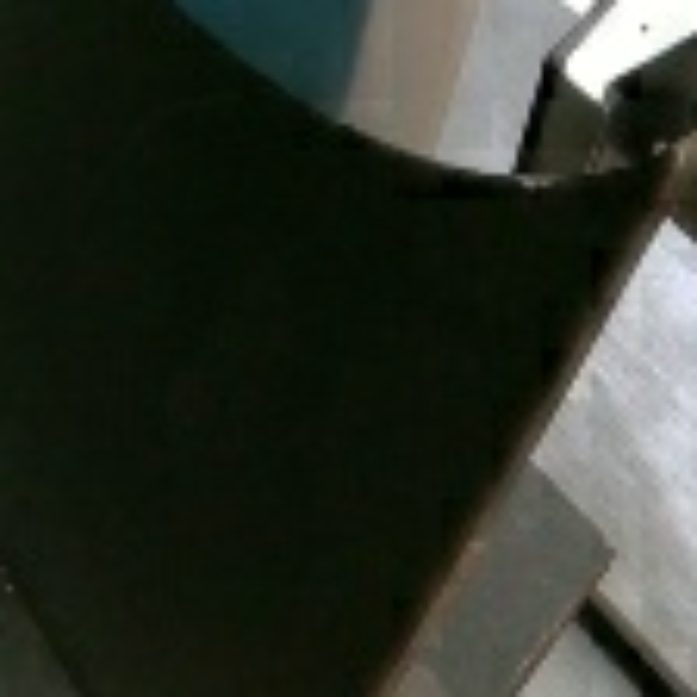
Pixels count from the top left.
Q: Camera distance of the point at (525, 28)? (in inches) Return JSON.
A: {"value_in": 18.0}
Q: Estimate depth: the point at (108, 413). (in inches) Return JSON.
A: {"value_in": 4.7}
Q: Need depth of the point at (140, 488) from the camera. (in inches) Return JSON.
A: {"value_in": 4.5}
